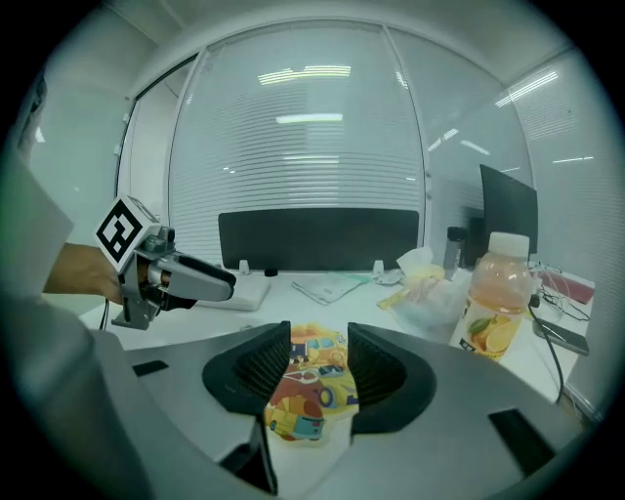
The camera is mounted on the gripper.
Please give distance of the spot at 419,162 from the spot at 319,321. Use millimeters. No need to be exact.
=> 719
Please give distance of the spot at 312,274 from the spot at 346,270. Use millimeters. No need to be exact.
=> 135
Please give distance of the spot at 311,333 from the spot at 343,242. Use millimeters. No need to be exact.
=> 361
